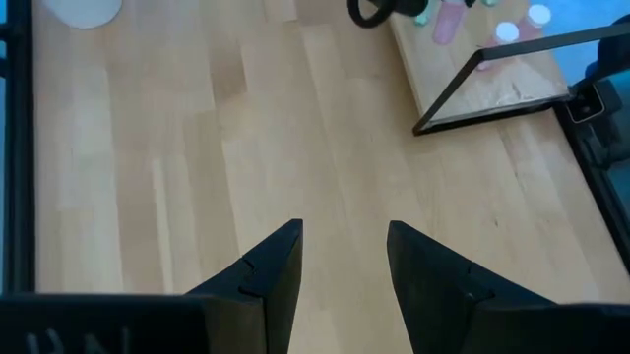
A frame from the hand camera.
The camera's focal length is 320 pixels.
Should someone who says the white cap at (538, 15) appears left of the gripper in the wrist camera view be corrected?
yes
An arm moving in from the image's left side grabs the first object it reaches horizontally. Which is it, the white cap at (538, 15) or the pink bottle at (443, 39)?
the pink bottle
Relative to the gripper, which way, right or left in the camera view, is the pink bottle at (443, 39)'s sideways misalignment?
right
